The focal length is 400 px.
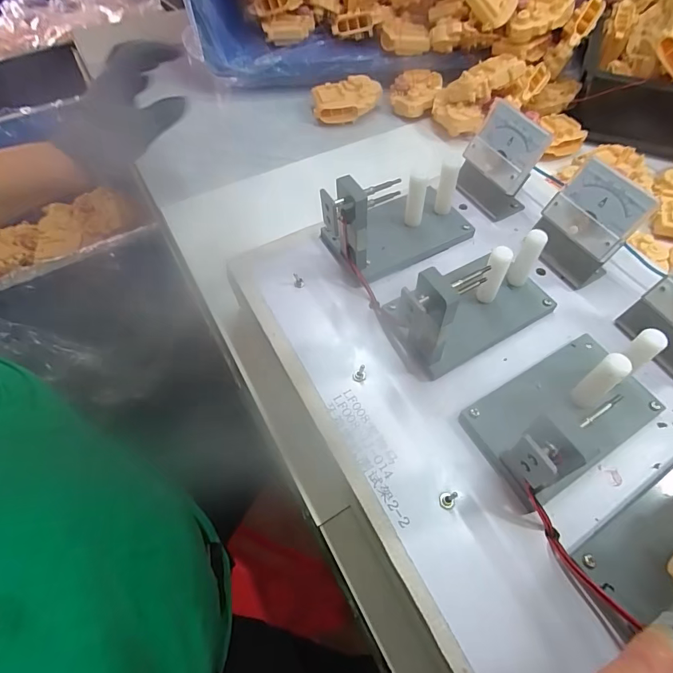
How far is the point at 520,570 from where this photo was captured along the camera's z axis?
22.1 centimetres

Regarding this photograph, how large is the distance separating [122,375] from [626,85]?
77.3 cm

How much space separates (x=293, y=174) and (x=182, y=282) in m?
0.220

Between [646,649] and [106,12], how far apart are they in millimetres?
1380

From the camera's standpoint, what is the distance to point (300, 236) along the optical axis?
0.367m

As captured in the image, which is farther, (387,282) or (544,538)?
(387,282)

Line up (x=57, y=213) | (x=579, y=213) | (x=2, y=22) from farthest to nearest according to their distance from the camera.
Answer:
(x=2, y=22)
(x=57, y=213)
(x=579, y=213)

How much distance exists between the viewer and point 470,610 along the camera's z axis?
21.4 centimetres

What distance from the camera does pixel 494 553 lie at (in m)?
0.227

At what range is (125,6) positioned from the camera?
1.008m

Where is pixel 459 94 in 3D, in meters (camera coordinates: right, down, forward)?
(0.167, -0.326, 0.516)

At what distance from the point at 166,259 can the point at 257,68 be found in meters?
0.308

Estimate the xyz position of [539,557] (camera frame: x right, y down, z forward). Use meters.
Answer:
(0.114, 0.123, 0.223)

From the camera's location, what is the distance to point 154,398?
0.636m

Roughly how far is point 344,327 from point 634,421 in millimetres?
210

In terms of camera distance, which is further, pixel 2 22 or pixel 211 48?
pixel 2 22

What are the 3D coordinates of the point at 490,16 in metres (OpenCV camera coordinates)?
(0.204, -0.423, 0.499)

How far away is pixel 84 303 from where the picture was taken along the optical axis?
0.575m

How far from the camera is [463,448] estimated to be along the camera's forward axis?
0.259 metres

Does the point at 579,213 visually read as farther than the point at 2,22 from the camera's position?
No

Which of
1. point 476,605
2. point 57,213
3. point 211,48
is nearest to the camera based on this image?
point 476,605

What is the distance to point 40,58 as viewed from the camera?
2.887ft

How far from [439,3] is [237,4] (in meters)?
0.354
